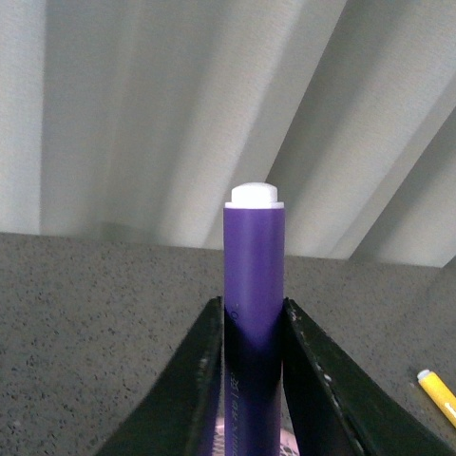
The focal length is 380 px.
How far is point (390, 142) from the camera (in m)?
0.34
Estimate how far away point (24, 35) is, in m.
0.23
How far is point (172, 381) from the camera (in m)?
0.07
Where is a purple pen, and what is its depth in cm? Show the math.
Location: (254, 218)
Opposite edges: (224, 319), (279, 319)
Span in pixels = 279 - 224 = 55 px
Real span ≈ 1.3 cm
Distance = focal length × real span / span in pixels = 380 × 1.3 / 55 = 9.0 cm
